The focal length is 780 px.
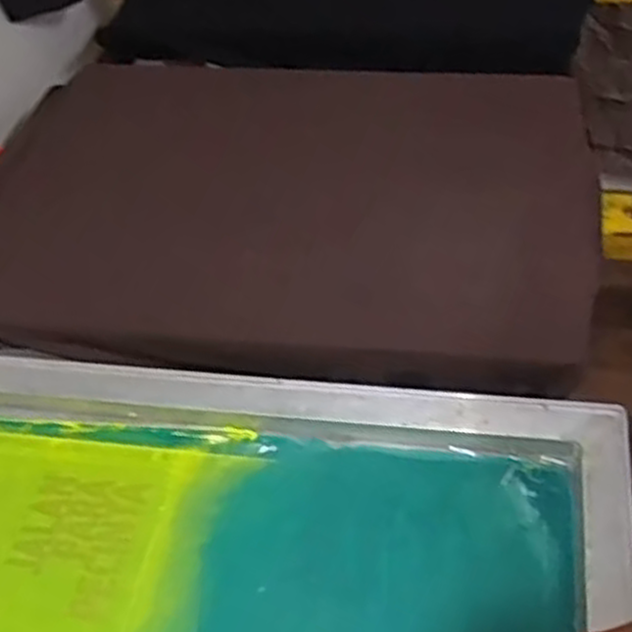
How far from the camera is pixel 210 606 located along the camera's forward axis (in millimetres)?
564

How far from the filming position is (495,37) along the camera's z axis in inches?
47.92

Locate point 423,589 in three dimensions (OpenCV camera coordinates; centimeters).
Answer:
(7.7, 19.2, 55.3)

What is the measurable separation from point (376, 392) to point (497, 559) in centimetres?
15.7

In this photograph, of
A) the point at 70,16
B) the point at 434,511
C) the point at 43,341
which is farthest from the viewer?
the point at 70,16

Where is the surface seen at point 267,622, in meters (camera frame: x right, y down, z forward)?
(-0.031, 0.211, 0.553)

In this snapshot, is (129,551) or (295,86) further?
(295,86)

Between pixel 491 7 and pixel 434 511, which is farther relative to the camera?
pixel 491 7

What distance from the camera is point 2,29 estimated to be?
1.093 metres

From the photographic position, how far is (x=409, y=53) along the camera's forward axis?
1.308 m

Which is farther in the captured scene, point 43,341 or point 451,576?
point 43,341

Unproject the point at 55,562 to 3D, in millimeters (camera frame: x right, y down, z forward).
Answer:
(-188, 180, 604)

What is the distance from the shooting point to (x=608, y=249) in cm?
78.1

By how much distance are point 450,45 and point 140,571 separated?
0.983 meters

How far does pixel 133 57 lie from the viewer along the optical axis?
1.094m

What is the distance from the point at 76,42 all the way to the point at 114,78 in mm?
219

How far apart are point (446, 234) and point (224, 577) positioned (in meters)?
0.467

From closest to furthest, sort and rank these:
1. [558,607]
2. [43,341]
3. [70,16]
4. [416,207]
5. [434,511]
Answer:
[558,607] → [434,511] → [43,341] → [416,207] → [70,16]

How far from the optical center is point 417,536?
57.1 centimetres

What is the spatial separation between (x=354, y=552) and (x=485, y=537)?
96mm

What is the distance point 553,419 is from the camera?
1.953ft

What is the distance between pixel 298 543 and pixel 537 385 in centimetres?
25.3

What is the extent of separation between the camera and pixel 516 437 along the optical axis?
0.595 meters
